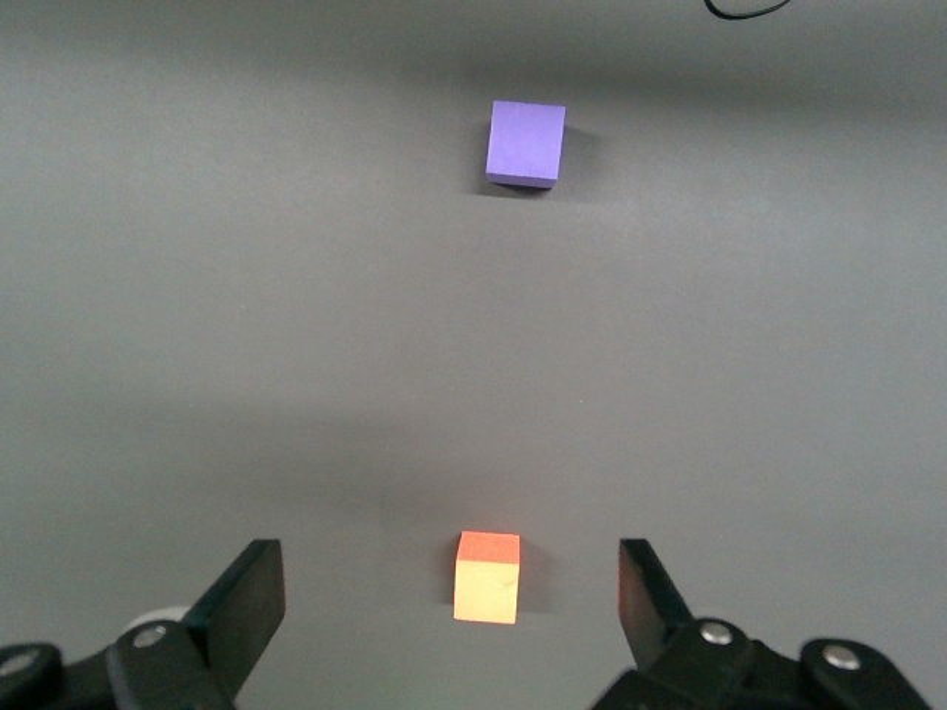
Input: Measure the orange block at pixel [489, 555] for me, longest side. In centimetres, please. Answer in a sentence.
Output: It comes to about 8.3 centimeters.
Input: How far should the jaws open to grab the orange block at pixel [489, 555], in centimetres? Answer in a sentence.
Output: I'd put it at 5.7 centimeters.
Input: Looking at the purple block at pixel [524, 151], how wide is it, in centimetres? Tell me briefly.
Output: Just about 5.9 centimeters.
